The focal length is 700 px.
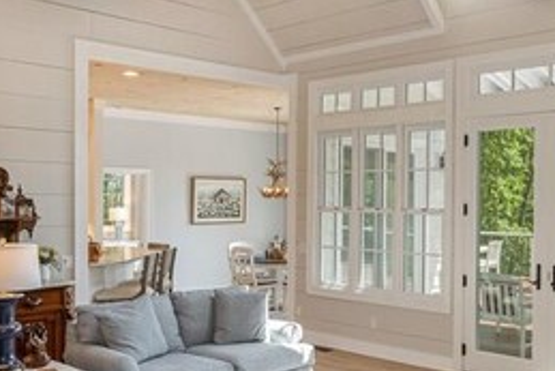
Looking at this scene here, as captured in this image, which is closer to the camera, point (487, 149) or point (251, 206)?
point (487, 149)

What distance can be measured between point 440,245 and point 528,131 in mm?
1308

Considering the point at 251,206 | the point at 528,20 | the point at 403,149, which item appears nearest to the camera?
the point at 528,20

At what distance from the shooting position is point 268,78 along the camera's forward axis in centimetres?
737

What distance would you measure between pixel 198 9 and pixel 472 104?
2.72 m

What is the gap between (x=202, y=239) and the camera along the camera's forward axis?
37.5ft

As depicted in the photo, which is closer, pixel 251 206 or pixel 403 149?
pixel 403 149

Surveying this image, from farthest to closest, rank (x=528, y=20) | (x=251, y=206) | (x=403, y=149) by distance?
(x=251, y=206) > (x=403, y=149) > (x=528, y=20)

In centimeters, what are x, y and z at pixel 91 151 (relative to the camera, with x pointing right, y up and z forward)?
(-227, 44, 943)

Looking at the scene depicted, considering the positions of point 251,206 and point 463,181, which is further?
point 251,206

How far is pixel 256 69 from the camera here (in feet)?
23.8

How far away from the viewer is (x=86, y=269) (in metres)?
6.15

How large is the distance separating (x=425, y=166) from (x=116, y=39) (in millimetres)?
2876

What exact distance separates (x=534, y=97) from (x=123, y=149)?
6707 millimetres

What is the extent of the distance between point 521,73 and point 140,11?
334 centimetres

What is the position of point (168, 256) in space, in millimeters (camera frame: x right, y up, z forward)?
(-1203, -818, 8487)

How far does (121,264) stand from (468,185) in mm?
5097

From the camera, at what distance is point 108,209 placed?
34.9 ft

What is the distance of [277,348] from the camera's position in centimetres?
492

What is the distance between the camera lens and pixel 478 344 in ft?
19.1

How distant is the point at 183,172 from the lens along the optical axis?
11.3 meters

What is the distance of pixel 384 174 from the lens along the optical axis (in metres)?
6.63

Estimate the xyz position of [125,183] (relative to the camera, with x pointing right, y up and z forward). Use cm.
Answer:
(-214, 3, 1086)
